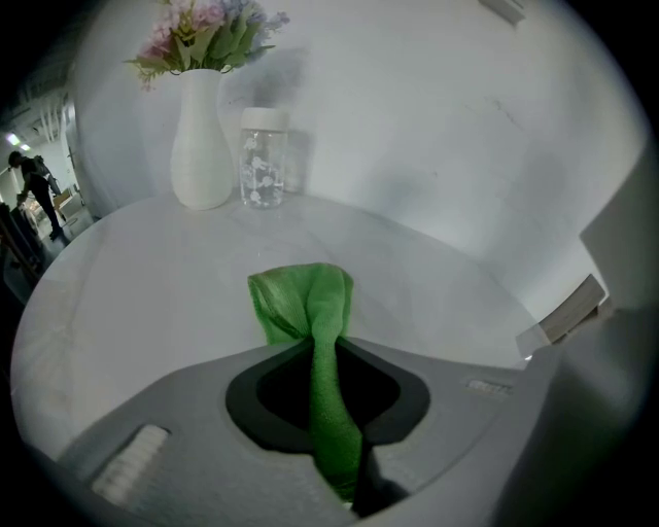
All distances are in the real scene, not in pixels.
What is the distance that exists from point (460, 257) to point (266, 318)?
15.36 inches

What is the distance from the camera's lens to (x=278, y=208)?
24.7 centimetres

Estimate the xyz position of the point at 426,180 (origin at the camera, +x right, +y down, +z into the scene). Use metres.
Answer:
(0.192, -0.154, 0.247)

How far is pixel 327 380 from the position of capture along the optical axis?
87mm

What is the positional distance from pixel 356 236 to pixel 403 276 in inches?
3.59

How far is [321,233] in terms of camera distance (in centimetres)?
22.1

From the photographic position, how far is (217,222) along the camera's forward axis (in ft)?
0.62

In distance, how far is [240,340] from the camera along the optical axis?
0.337ft

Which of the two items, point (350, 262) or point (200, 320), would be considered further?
point (350, 262)

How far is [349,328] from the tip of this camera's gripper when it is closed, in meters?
0.02

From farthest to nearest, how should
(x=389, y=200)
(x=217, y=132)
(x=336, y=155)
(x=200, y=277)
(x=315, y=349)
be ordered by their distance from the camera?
1. (x=389, y=200)
2. (x=336, y=155)
3. (x=217, y=132)
4. (x=200, y=277)
5. (x=315, y=349)

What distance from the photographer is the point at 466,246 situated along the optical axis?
0.30 m

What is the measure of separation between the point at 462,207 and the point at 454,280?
16.4cm

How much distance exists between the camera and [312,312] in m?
0.11

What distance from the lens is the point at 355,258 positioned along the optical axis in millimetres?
198

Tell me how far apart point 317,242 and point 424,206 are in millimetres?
242

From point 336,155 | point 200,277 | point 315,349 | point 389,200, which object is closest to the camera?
point 315,349

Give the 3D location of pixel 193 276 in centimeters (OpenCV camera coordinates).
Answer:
(-13.2, 1.5, 12.7)

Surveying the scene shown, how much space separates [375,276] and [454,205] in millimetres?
256

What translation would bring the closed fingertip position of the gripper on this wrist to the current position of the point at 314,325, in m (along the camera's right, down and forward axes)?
(-0.016, -0.007, -0.004)

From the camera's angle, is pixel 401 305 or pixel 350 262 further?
pixel 350 262

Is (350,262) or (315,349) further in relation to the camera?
(350,262)

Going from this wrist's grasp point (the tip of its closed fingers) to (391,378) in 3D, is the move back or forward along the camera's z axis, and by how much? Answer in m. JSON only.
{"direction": "back", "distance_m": 0.053}

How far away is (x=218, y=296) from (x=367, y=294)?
0.14 metres

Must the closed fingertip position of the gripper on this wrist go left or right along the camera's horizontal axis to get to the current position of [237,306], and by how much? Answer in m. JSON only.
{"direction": "left", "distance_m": 0.084}

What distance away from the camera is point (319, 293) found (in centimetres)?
11.9

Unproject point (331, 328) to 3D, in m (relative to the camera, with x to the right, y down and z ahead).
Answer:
(0.003, 0.048, 0.104)
